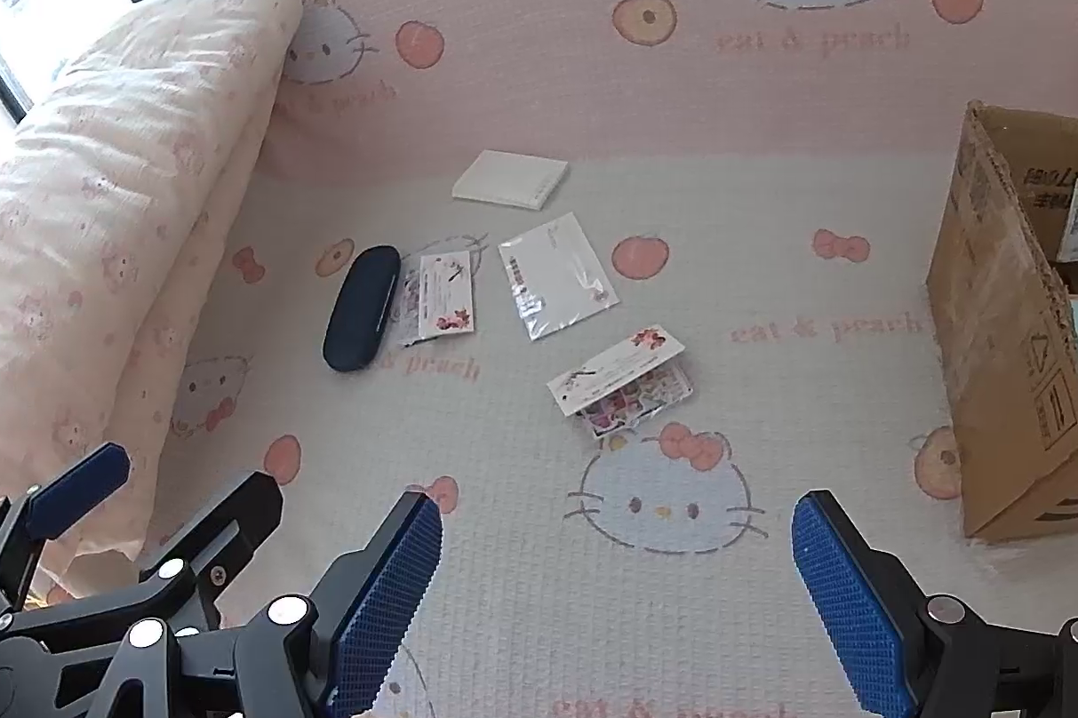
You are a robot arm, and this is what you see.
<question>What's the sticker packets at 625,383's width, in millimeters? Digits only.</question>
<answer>66</answer>
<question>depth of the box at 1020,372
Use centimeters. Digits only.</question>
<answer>24.3</answer>
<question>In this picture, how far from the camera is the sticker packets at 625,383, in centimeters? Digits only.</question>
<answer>42.9</answer>
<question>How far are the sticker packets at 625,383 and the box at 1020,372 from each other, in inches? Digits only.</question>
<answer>11.3</answer>
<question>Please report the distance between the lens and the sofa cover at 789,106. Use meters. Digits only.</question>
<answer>0.543</answer>
